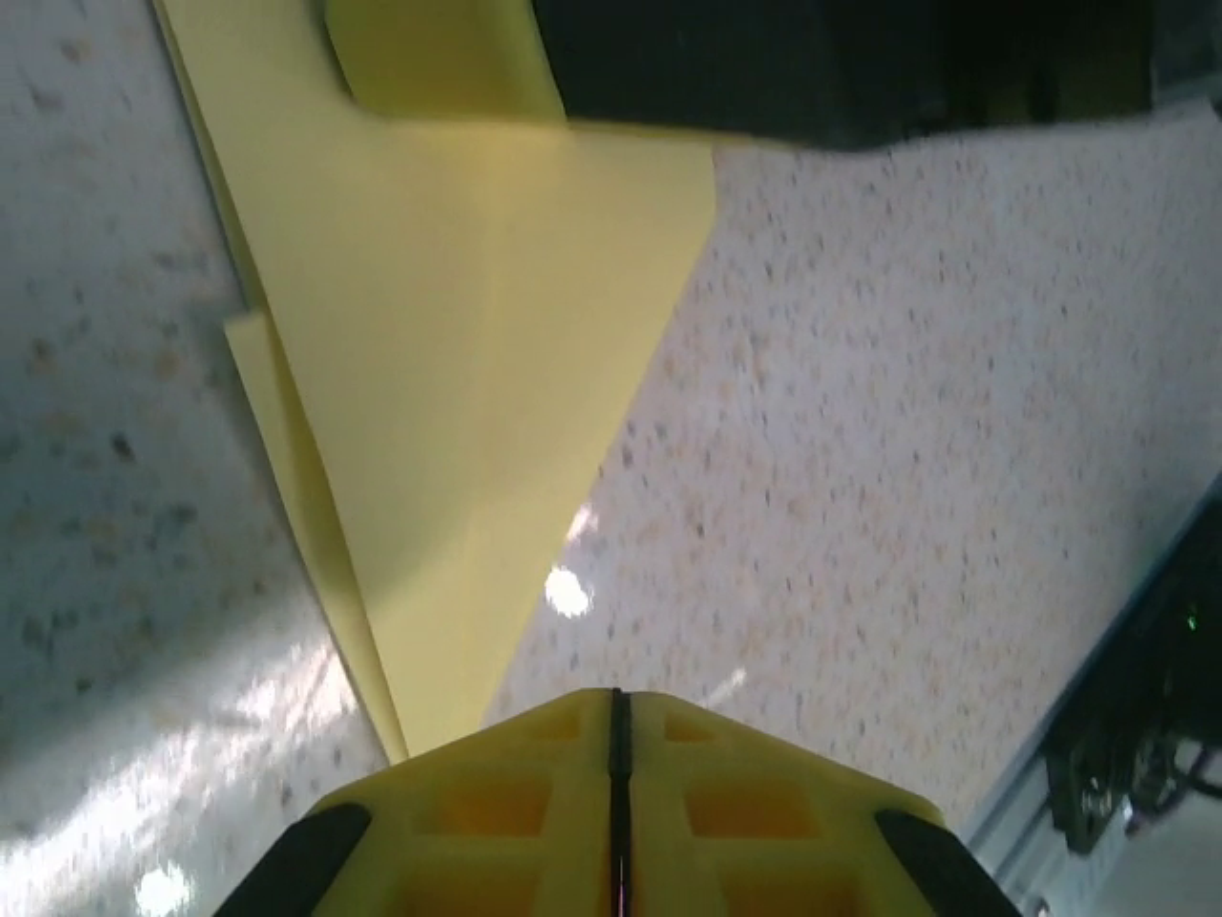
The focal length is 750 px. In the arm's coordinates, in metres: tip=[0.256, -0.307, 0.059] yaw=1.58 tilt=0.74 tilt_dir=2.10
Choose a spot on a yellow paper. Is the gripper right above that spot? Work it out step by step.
Yellow paper: at (472, 281)
Where the gripper would land: (452, 622)
Offset right in the image ≈ 0.006 m
Offset up in the image ≈ 0.060 m
Image right, in the arm's axes = (cos(yaw), sin(yaw)) = (cos(1.58), sin(1.58)) = (-0.009, 1.000)
Image up, in the arm's axes = (-sin(yaw), cos(yaw)) = (-1.000, -0.009)
Move = offset right * image right + offset up * image up = 0.006 * (-0.009, 1.000) + 0.060 * (-1.000, -0.009) = (-0.060, 0.005) m
Goal = tip + move = (0.256, -0.307) + (-0.060, 0.005) = (0.196, -0.302) m
Distance to move = sqrt((-0.060)^2 + 0.005^2) = 0.060 m
Lined up (within 0.02 m)? 0.060 >= 0.02, so no
